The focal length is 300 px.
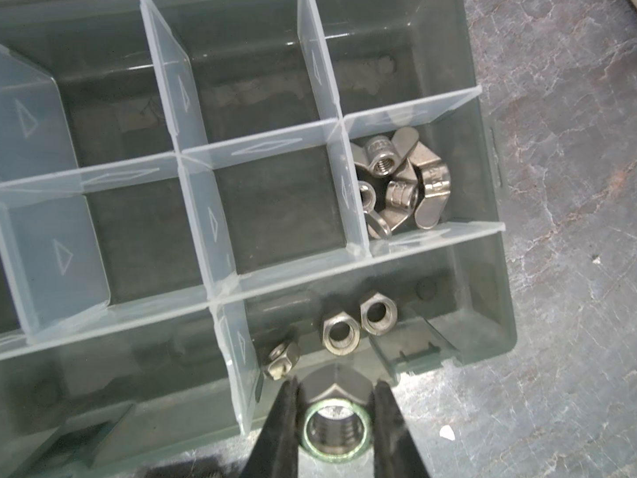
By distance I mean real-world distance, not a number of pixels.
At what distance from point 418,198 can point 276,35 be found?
124 mm

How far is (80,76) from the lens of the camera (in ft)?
0.55

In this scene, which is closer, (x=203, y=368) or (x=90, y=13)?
(x=90, y=13)

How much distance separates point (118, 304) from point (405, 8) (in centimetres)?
23.6

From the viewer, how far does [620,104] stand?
0.20m

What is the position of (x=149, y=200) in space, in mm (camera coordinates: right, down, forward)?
(-99, -21, 179)

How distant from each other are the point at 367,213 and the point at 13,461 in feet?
0.76

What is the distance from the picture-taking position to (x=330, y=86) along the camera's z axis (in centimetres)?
12.7

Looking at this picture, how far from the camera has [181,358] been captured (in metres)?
0.19

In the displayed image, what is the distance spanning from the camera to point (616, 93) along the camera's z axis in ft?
0.66

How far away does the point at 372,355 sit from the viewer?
0.578ft

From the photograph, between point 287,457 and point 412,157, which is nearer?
point 287,457

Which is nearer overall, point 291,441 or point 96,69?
point 291,441

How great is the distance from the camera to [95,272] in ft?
0.56

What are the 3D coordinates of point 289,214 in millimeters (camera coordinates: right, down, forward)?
(-18, -15, 186)

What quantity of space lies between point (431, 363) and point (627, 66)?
0.25 meters

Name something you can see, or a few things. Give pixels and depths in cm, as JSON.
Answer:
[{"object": "silver hex nut", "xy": [335, 428], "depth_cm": 9.1}]

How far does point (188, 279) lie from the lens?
0.607ft
